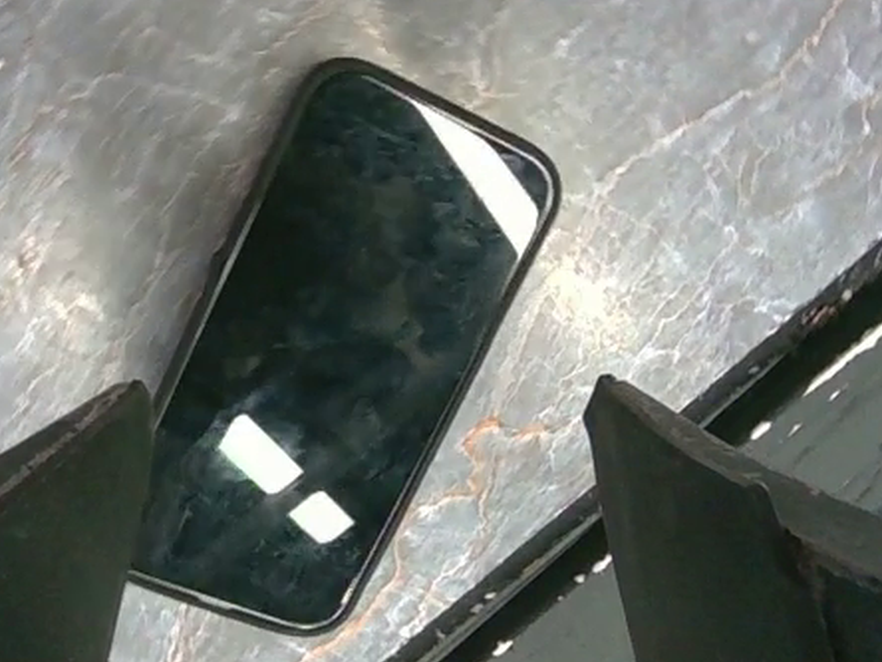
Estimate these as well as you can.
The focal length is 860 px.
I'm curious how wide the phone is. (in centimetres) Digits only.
7.4
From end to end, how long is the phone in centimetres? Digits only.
15.1
